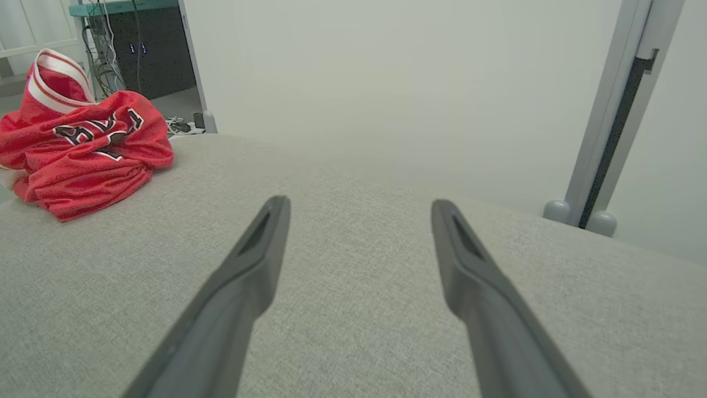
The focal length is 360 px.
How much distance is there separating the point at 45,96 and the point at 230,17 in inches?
24.54

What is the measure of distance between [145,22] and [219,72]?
1184 mm

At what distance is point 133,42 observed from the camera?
179.8cm

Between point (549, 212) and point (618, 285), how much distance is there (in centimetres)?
36.8

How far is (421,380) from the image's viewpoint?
0.703 ft

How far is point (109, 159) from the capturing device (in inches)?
15.71

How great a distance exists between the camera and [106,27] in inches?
65.60

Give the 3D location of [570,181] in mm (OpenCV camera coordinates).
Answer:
(371, -30, 597)

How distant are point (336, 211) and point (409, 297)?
141 millimetres

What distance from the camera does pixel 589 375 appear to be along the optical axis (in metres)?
0.213

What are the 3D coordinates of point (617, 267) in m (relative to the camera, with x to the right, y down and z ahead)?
(0.233, 0.061, 0.307)

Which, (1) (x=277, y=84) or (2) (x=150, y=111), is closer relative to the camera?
(2) (x=150, y=111)

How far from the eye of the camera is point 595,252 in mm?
328

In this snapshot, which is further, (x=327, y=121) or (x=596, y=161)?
(x=327, y=121)

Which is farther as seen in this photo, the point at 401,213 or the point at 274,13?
the point at 274,13

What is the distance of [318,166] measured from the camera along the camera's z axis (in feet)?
1.625

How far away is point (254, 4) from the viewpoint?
2.727 ft
